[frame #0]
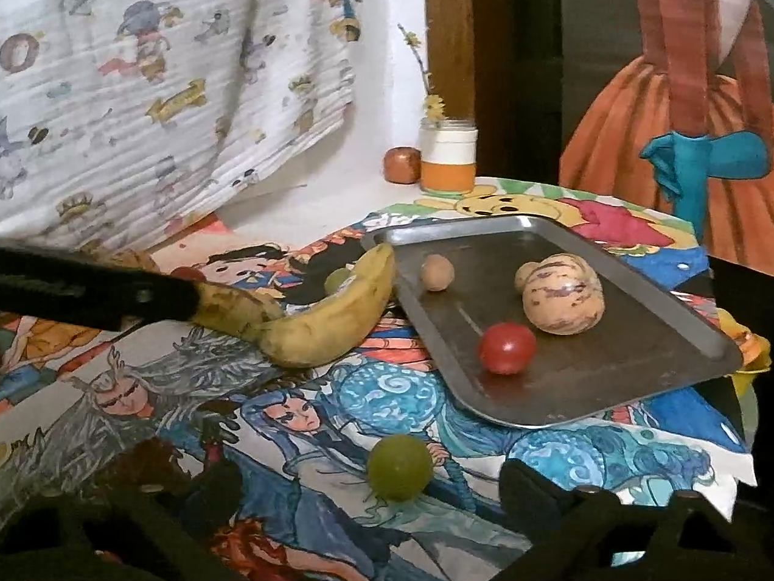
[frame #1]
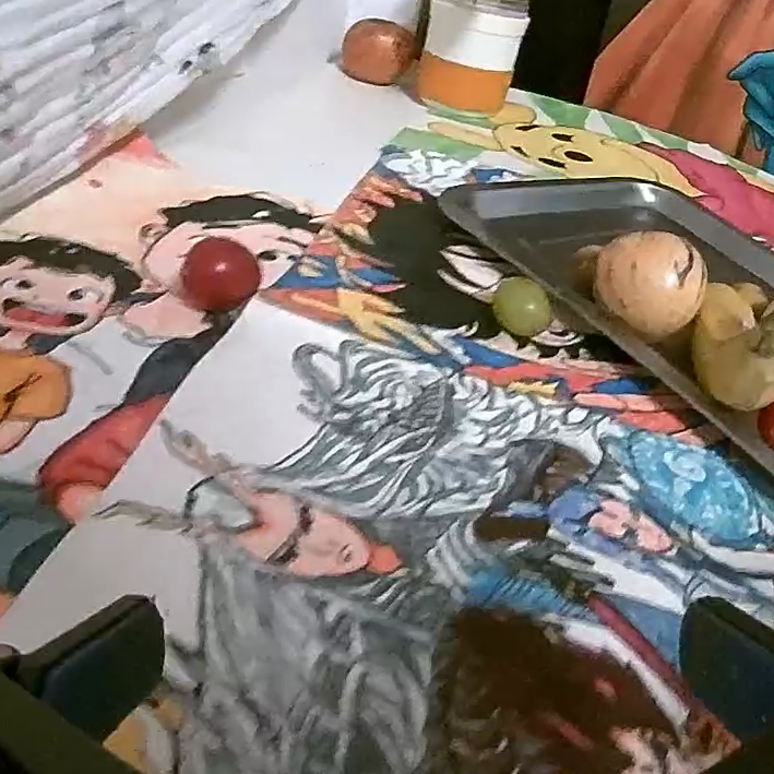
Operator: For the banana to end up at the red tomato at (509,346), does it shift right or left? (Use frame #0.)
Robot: right
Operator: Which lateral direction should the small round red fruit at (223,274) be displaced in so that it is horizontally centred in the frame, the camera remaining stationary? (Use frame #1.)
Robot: right
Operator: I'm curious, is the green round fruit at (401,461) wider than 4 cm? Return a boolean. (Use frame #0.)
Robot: False
